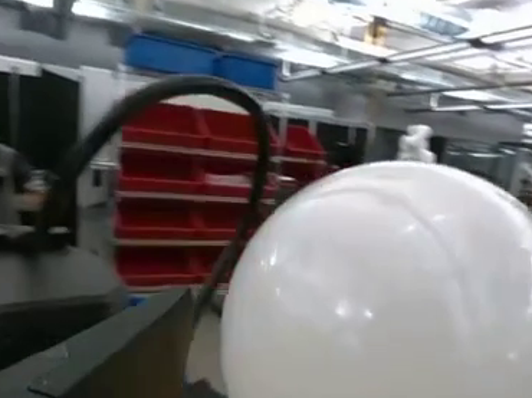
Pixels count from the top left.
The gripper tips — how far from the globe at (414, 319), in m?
0.042 m
